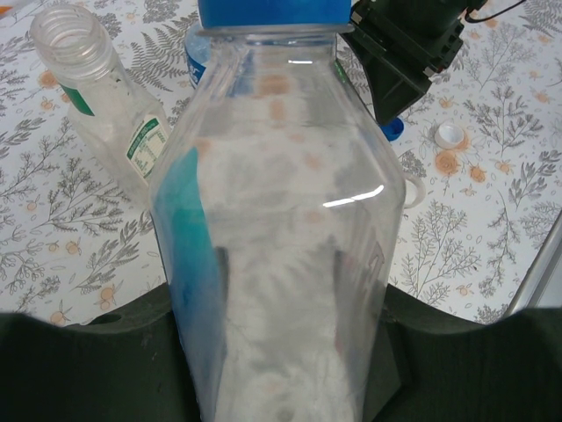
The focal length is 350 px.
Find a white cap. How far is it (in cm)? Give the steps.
Position in the image: (450, 135)
Endpoints: (437, 130), (461, 142)
Apparent size = sqrt((461 - 437)^2 + (142 - 130)^2) = 27 px
Actual size: about 3.3 cm
Distance = focal length * actual size / apparent size = 350 * 3.3 / 27 = 42.8 cm
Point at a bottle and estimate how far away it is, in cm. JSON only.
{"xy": [118, 119], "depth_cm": 24.4}
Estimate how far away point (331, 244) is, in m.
0.063
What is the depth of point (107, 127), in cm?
24.4
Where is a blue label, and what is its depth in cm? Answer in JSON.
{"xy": [191, 68], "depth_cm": 31.6}
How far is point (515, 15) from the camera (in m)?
0.523
